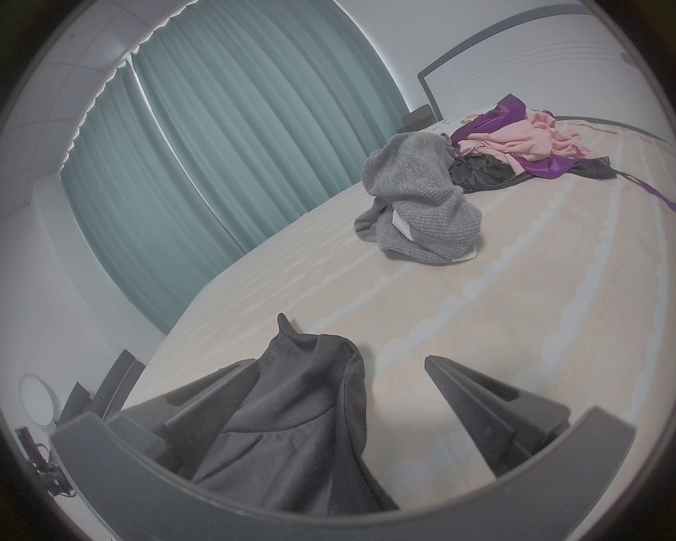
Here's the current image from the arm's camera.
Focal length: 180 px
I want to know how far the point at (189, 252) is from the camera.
Approximately 51.6 inches
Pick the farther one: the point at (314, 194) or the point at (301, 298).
The point at (314, 194)
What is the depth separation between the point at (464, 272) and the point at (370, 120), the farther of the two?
Approximately 38.8 inches
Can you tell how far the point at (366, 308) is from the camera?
Approximately 7.0 inches
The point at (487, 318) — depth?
Approximately 4.1 inches
